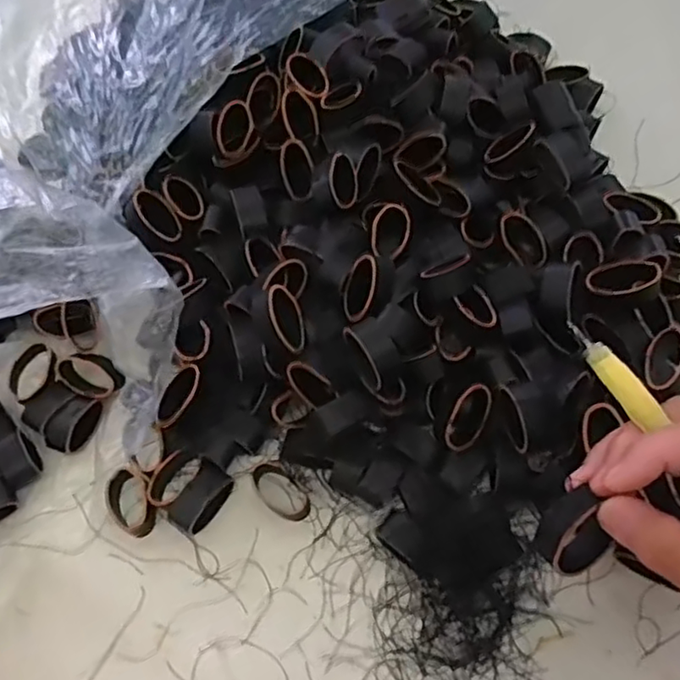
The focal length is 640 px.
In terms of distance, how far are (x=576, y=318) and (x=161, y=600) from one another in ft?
0.949

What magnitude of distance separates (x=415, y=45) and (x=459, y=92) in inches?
1.89

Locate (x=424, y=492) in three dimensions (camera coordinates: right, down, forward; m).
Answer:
(0.048, 0.086, 0.361)

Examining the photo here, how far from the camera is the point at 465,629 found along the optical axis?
33.9 centimetres

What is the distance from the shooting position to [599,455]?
0.281 m

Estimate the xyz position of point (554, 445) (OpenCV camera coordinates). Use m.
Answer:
(0.125, 0.062, 0.373)

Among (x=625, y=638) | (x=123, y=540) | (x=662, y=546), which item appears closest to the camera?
(x=662, y=546)

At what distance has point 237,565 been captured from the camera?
370 millimetres

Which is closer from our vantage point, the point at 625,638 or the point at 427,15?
the point at 625,638

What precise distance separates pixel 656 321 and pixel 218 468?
27.2 cm

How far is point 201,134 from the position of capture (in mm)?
443

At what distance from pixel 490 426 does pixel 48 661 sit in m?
0.279

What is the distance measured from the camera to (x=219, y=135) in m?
0.428

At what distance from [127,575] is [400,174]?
0.980ft

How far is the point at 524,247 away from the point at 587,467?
198mm

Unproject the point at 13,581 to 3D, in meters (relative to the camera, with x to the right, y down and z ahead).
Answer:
(-0.190, 0.140, 0.372)

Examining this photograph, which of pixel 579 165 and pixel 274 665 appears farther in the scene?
pixel 579 165

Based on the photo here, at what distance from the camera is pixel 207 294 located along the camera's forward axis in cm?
42.6

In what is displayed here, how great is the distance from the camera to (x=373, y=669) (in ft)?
1.102

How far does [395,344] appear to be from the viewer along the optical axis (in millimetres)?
364

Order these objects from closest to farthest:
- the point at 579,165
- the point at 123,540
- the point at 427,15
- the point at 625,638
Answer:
the point at 625,638 → the point at 123,540 → the point at 579,165 → the point at 427,15

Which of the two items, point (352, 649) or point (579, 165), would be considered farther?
point (579, 165)

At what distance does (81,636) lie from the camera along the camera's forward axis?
35.5cm
